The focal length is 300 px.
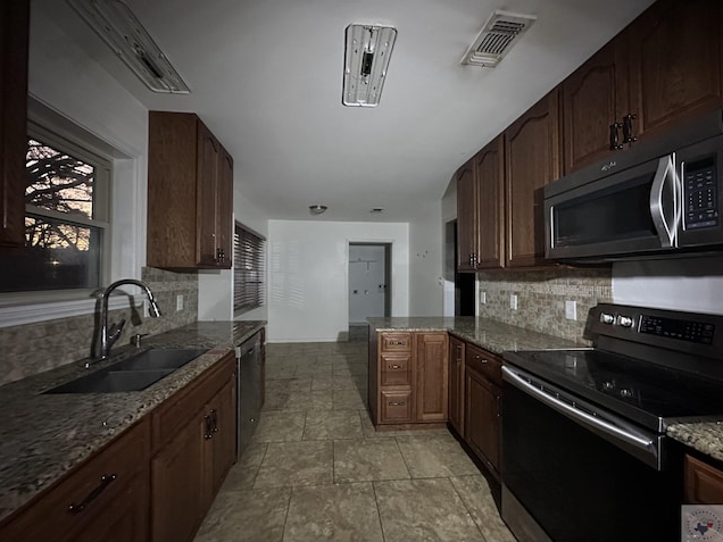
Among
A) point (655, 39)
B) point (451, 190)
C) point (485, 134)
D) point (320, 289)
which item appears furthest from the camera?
point (320, 289)

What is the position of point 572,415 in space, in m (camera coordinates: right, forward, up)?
(0.75, 1.07, -0.51)

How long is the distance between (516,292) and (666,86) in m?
1.61

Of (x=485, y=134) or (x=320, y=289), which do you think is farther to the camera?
(x=320, y=289)

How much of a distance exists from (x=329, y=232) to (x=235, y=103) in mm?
3884

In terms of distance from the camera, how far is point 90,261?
1728 mm

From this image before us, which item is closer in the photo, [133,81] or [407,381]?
[133,81]

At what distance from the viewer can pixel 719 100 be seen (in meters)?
0.94

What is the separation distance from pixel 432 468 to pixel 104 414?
6.16ft

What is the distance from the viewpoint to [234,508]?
165cm

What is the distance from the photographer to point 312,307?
18.7 feet

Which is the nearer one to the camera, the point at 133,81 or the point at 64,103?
the point at 64,103

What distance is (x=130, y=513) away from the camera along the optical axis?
92cm

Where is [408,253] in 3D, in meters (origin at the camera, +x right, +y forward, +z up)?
(0.92, 5.87, 0.33)

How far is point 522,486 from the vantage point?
139 centimetres

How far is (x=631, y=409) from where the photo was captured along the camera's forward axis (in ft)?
2.90

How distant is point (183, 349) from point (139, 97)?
1514 mm

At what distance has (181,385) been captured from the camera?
1.19 meters

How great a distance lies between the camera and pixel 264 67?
1503 mm

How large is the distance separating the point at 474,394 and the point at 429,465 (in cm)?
57

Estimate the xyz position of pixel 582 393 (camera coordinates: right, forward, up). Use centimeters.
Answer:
(78, 106, -43)

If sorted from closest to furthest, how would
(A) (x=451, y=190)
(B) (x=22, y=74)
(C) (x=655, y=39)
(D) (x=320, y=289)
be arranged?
(B) (x=22, y=74) < (C) (x=655, y=39) < (A) (x=451, y=190) < (D) (x=320, y=289)

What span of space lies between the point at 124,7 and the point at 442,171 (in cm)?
251
